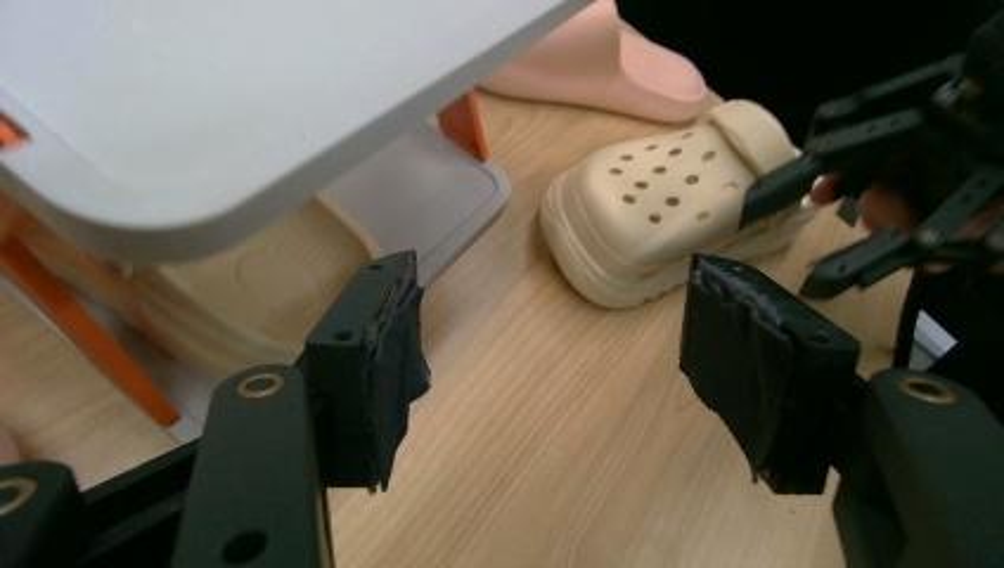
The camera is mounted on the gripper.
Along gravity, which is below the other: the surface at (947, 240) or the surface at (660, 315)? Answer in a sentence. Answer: Of the surface at (947, 240) and the surface at (660, 315), the surface at (660, 315) is lower.
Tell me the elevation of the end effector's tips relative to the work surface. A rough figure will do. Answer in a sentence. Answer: The tool tip's height over the work surface is 7 inches.
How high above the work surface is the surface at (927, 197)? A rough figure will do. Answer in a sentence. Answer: Relative to the work surface, the height of the surface at (927, 197) is 6 inches.
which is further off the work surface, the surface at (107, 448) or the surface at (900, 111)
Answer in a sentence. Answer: Of the surface at (107, 448) and the surface at (900, 111), the surface at (900, 111) is higher.
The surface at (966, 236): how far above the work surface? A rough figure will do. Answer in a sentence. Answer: Measured up from the work surface, the surface at (966, 236) is at 6 inches.
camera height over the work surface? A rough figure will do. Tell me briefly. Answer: The lens's height over the work surface is 10 inches.
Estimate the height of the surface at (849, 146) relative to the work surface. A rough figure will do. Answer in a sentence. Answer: Measured up from the work surface, the surface at (849, 146) is at 6 inches.
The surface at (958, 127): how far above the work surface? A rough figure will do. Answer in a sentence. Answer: Relative to the work surface, the height of the surface at (958, 127) is 7 inches.
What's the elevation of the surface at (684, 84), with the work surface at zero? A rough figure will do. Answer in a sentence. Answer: Relative to the work surface, the height of the surface at (684, 84) is 1 inch.
